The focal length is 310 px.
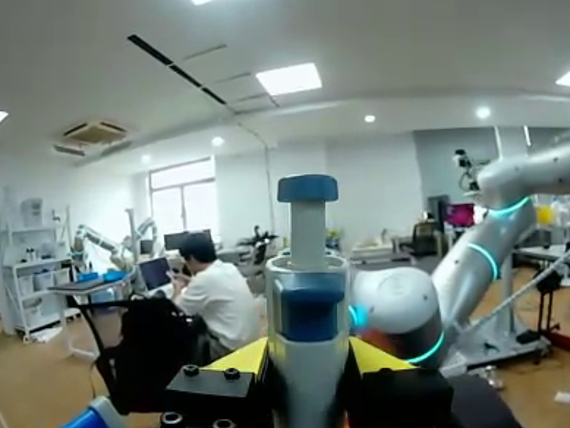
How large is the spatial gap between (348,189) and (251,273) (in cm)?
321.9

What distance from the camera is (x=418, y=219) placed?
16.621ft

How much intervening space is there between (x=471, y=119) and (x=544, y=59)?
2250 mm

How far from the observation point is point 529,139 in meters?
4.593

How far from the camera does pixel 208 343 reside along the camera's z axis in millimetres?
1452

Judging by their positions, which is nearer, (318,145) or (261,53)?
(261,53)

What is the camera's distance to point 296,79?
3.039m

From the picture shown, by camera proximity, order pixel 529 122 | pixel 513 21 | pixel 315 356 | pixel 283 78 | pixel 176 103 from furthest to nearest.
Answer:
pixel 529 122, pixel 176 103, pixel 283 78, pixel 513 21, pixel 315 356

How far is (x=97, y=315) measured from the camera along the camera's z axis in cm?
108.4

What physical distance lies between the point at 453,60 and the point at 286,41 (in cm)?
175.4

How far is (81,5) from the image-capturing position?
52.14 inches

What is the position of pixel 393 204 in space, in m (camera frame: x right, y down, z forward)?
(1.859, -0.171, 5.130)

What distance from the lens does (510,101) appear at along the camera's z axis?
131.13 inches

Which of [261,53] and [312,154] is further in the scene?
[312,154]

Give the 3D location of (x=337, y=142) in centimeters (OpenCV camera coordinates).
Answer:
(91.2, -124.8, 530.1)

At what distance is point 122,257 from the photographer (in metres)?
2.521

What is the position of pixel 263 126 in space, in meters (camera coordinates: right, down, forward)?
(-0.330, -1.277, 4.439)

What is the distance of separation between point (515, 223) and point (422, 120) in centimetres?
472.2

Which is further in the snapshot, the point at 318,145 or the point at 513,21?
the point at 318,145

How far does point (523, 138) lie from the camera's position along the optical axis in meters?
4.658

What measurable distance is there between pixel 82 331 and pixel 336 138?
5.019m

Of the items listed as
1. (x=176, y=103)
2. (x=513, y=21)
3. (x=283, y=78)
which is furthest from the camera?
(x=176, y=103)

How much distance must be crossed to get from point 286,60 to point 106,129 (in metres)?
2.503
